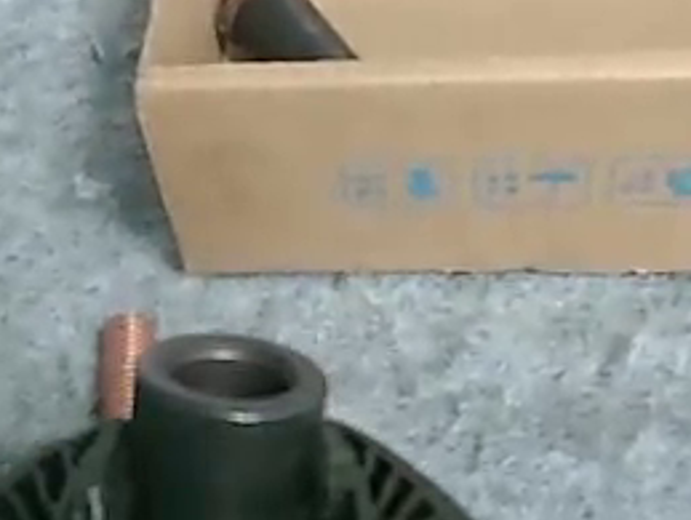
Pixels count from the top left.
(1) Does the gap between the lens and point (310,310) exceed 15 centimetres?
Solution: yes
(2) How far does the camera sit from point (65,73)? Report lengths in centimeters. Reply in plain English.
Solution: 26.8 centimetres or so.
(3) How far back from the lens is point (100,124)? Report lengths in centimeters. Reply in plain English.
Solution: Point (100,124) sits about 25.7 centimetres away.
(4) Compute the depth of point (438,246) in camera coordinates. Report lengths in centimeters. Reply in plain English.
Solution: Roughly 22.0 centimetres.
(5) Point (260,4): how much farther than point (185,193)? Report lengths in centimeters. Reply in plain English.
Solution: The gap is 4.0 centimetres.
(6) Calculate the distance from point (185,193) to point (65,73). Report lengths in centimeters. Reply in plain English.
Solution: Roughly 7.5 centimetres in a straight line.
